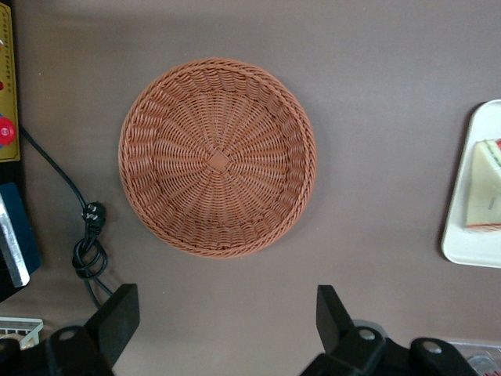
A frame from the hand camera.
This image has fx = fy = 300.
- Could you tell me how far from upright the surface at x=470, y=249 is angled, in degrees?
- 89°
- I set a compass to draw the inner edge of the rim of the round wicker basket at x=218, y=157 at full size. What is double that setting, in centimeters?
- 27.4 centimeters
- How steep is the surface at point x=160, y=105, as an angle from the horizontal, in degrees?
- 51°
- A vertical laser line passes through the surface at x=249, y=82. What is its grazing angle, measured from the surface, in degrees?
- 31°
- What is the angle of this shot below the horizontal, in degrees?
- 79°
